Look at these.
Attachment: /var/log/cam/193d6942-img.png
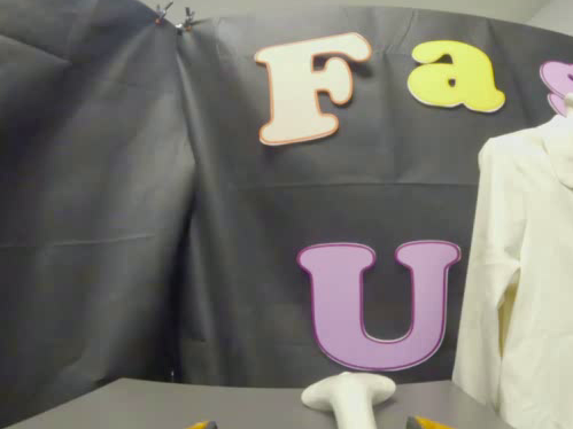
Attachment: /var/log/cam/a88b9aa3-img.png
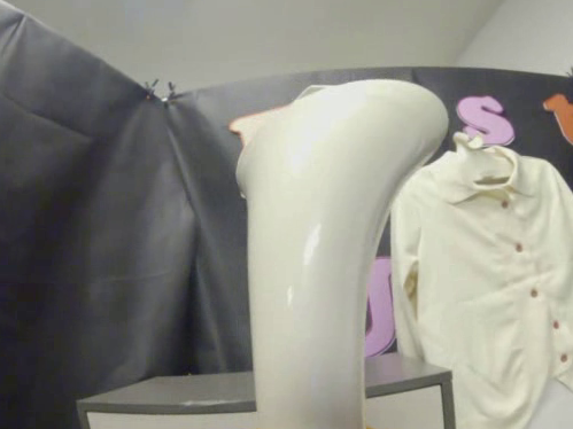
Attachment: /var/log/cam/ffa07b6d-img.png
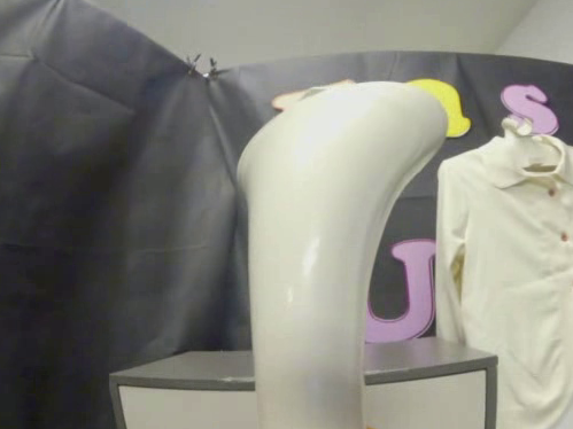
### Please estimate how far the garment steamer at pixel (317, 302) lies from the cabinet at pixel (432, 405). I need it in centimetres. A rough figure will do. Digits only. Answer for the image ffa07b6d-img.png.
40

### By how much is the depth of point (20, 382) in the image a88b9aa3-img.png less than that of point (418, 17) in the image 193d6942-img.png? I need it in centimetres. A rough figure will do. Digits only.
43

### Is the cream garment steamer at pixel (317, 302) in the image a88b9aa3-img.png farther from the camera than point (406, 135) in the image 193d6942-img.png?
No

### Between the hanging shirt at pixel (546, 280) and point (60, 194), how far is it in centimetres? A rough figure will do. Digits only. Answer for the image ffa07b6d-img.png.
85

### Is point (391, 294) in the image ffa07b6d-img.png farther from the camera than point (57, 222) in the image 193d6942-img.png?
Yes

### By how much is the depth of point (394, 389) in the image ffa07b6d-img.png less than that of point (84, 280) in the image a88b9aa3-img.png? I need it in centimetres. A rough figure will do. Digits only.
29

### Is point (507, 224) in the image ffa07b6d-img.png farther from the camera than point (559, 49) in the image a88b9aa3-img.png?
No

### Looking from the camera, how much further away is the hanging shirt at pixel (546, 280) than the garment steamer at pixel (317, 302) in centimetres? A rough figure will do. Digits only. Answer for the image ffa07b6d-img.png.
42

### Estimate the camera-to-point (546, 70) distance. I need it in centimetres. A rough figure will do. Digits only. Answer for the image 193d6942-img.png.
79

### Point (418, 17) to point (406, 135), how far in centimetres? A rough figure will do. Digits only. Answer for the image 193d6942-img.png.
47

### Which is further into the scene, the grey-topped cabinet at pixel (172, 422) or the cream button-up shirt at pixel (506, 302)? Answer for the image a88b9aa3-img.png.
cream button-up shirt

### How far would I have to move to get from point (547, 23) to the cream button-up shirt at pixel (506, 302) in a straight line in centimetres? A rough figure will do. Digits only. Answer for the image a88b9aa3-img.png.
223

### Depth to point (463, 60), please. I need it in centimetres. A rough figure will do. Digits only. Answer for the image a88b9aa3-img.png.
238

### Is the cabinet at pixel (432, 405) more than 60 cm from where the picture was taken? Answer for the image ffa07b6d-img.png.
No

